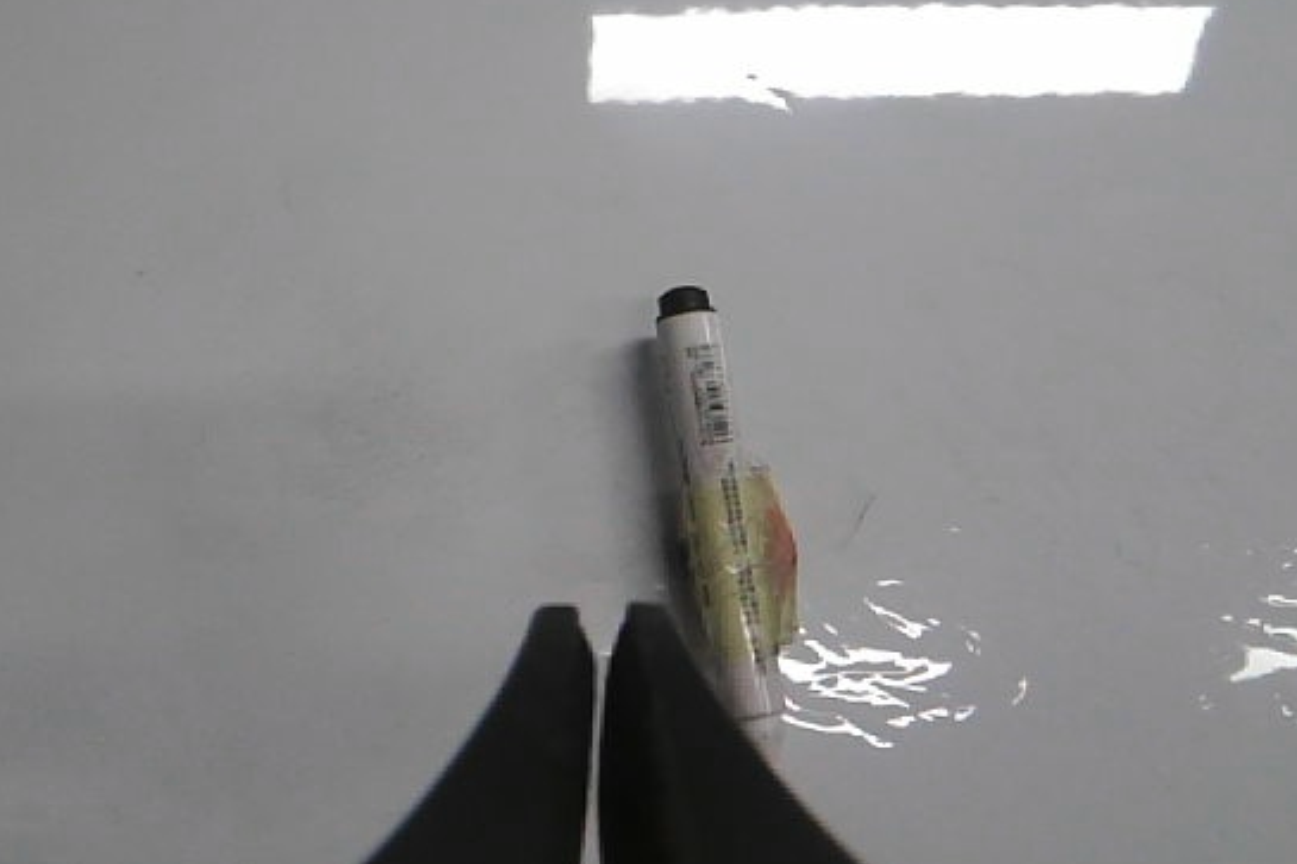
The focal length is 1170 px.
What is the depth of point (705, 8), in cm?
33.2
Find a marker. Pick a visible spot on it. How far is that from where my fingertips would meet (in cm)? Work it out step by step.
Where the fingertips would meet: pixel (597, 690), depth ≈ 11.6 cm
Marker: pixel (738, 536), depth ≈ 28.4 cm
Forward = object depth - fingertip depth = 28.4 - 11.6 = 16.8 cm
Right of the fingertips ≈ 3.4 cm
Down from the fingertips ≈ 1.0 cm
Total distance = √(forward² + right² + down²) = √(16.8² + 3.4² + 1.0²) = 17.2 cm
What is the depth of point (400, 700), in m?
0.29
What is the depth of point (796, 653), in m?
0.31
